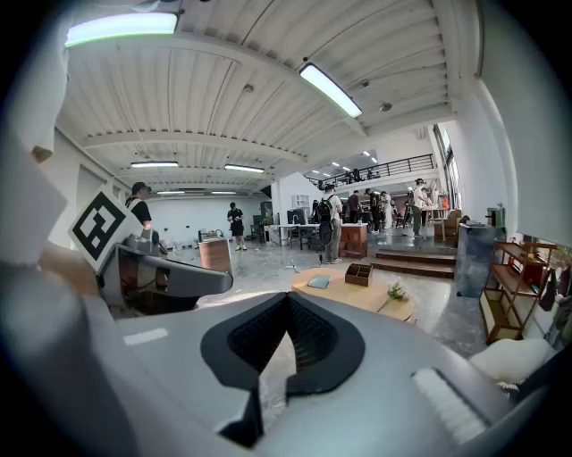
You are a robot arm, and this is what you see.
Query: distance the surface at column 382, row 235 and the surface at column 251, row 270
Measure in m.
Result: 3.71 meters
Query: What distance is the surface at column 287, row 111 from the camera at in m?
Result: 1.88 meters
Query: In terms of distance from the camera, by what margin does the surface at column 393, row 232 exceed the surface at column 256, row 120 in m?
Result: 1.41 meters
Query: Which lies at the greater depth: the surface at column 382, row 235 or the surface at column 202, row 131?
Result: the surface at column 382, row 235
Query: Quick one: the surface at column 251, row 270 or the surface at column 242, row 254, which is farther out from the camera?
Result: the surface at column 242, row 254
